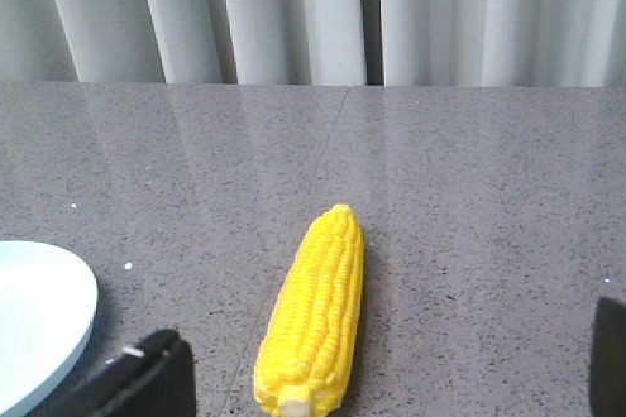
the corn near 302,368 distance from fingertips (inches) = 7.9
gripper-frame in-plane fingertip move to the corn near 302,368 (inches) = left: 1.7 and down: 4.5
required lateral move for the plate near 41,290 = left
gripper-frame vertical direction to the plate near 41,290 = down
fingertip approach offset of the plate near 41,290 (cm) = 27.2
